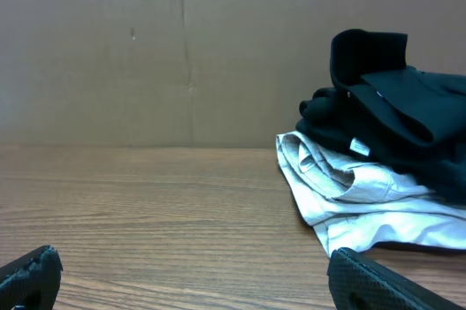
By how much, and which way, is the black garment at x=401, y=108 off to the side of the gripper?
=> 223 mm right
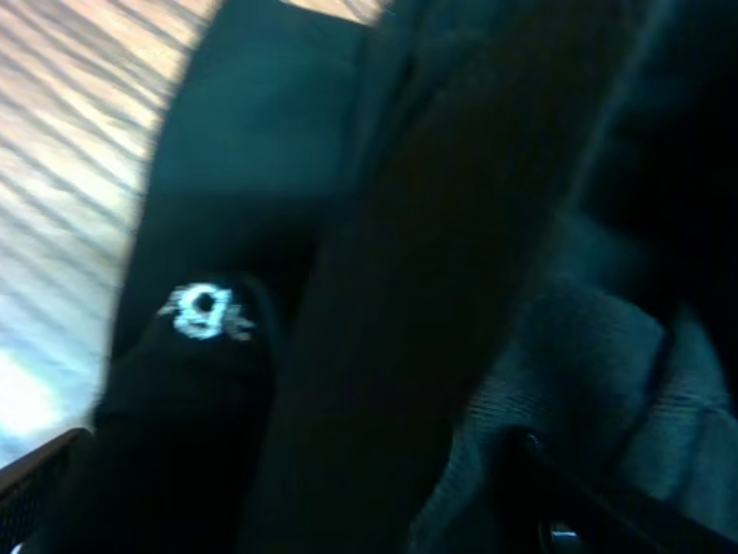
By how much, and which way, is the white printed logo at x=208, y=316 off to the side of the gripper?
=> 20 mm left
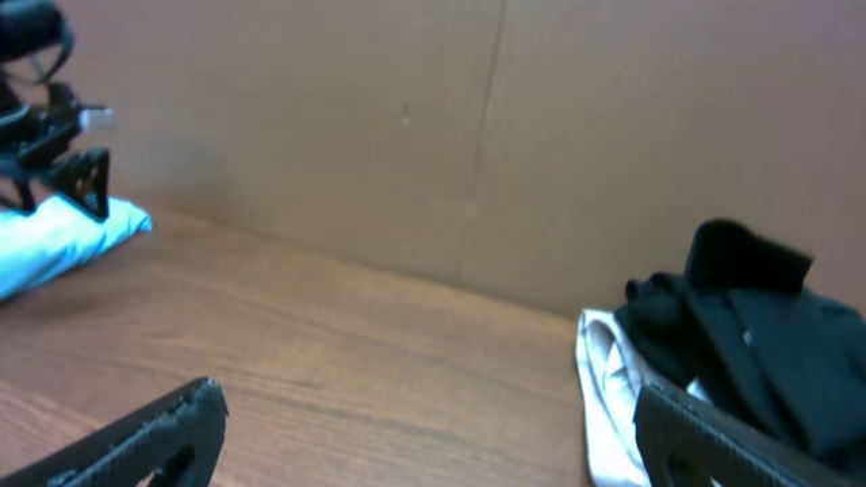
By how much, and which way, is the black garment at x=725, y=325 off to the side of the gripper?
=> 236 mm right
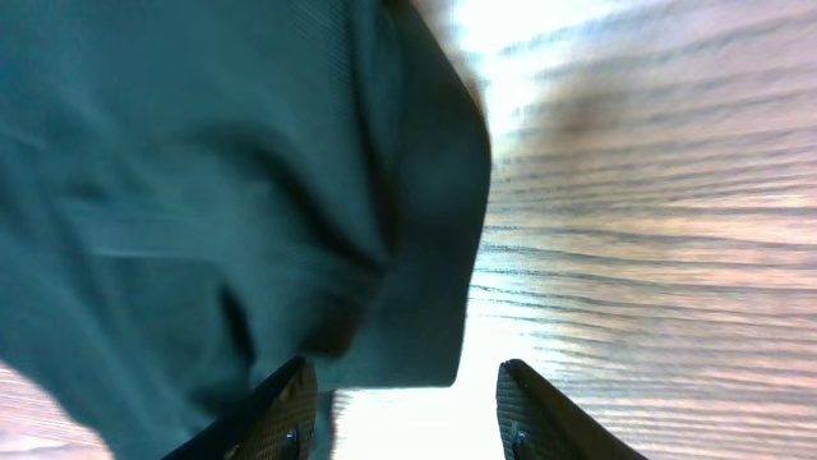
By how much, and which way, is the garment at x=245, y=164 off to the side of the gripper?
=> 61 mm left
